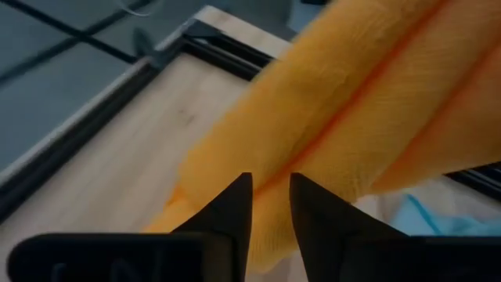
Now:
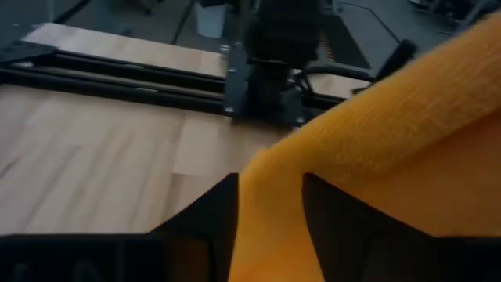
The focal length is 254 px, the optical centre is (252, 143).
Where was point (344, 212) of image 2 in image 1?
on the gripper
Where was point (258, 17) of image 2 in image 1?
moved
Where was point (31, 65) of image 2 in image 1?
[206, 43]
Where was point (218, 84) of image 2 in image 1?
hidden
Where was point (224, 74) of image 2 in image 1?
hidden
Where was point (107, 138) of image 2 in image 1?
hidden
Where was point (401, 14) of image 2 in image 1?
out of view
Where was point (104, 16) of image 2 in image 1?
out of view
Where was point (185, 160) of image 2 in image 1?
hidden
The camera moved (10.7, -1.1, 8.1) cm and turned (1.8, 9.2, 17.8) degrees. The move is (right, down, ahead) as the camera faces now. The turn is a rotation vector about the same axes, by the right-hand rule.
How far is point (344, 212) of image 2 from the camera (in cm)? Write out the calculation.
Match in image 1: it moves with the camera, so can't triangulate
Estimated depth ≈ 7.0 cm
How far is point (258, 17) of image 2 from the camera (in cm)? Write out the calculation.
Match in image 1: it moved, so can't triangulate
Estimated depth ≈ 28.5 cm
